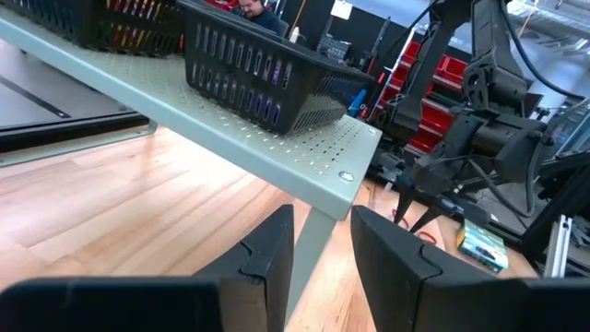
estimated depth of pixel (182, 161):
16.9 inches
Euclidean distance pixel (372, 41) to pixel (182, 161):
176.0 inches
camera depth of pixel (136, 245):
10.6 inches
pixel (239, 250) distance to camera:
2.8 inches
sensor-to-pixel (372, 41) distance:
169.4 inches
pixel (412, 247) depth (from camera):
2.8 inches
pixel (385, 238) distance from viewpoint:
3.0 inches
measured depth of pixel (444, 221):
23.8 inches
